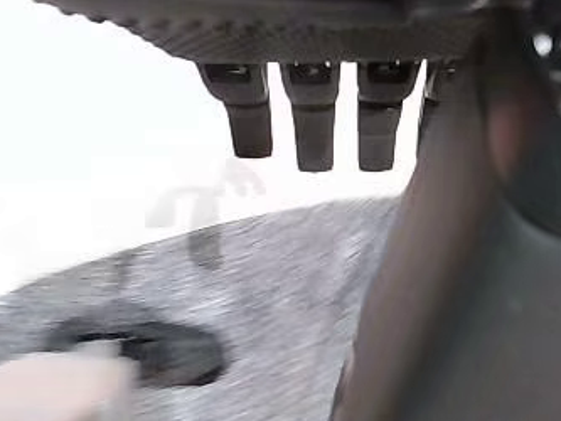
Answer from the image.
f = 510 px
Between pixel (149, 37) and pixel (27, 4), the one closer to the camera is pixel (149, 37).
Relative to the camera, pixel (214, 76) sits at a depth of 11.9 centimetres.
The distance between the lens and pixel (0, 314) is 58.0 centimetres.
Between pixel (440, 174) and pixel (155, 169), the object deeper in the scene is pixel (155, 169).
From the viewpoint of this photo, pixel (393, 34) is 6.9 centimetres away.
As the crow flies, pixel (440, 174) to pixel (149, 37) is 5.0 centimetres.
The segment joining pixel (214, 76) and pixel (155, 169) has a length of 53.5 centimetres.
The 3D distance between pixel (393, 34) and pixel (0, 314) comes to 61.2 centimetres.
